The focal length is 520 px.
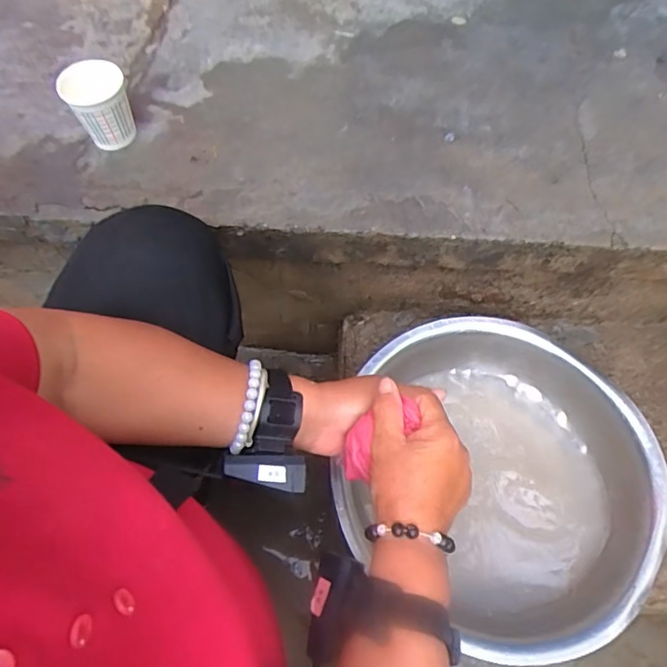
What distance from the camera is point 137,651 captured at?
0.228 meters

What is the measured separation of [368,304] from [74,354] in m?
0.467

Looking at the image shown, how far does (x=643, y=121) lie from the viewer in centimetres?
67.0

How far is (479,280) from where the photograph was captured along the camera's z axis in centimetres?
70.3

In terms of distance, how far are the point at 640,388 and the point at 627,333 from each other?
0.275 feet

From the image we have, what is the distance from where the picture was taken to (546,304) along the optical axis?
2.462 feet

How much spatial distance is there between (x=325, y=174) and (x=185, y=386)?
0.337 metres

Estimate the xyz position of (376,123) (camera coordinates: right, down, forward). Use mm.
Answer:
(54, -266, 658)

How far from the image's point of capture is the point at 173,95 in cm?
68.5

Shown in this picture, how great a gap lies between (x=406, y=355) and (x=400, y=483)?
298 millimetres

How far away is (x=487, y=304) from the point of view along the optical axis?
0.762m

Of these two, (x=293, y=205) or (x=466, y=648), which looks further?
(x=293, y=205)

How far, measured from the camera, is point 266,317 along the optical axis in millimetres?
830

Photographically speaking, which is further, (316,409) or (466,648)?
(466,648)

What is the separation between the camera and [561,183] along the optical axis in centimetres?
61.9

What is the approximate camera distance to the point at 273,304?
79.5 centimetres

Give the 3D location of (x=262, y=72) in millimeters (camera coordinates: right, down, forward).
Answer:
(-96, -356, 705)

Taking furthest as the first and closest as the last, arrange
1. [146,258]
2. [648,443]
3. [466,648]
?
[648,443] → [466,648] → [146,258]

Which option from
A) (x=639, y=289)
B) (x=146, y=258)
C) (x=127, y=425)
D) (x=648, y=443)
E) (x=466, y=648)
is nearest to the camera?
(x=127, y=425)

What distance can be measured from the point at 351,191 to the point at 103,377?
362 millimetres

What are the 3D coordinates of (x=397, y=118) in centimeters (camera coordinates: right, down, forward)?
(8.2, -27.4, 66.2)

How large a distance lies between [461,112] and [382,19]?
8.39 inches

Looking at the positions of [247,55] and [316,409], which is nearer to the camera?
[316,409]
